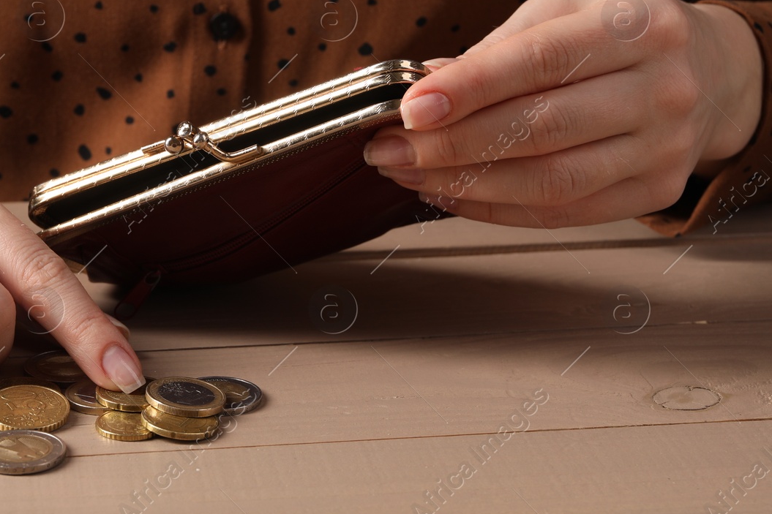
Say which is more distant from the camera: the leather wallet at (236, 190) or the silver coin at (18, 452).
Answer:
The leather wallet
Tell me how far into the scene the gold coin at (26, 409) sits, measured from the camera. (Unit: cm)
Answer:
39.1 centimeters
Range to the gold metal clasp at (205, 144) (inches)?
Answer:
16.2 inches
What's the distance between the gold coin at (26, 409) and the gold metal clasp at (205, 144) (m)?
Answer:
0.092 meters
